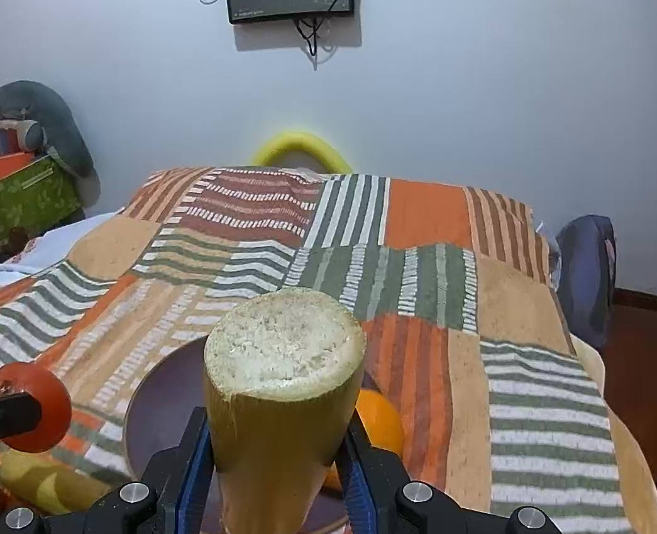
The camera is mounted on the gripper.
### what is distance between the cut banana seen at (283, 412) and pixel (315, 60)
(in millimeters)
1297 mm.

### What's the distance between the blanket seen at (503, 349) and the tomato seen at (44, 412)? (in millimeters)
373 mm.

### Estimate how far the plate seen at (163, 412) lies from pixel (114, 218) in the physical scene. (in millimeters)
367 mm.

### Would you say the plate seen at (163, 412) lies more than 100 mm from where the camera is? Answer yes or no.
Yes.

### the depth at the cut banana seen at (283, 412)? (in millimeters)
73 mm.

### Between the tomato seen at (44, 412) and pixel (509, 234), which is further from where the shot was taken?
Pixel (509, 234).

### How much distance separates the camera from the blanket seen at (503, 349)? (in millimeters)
350 mm.

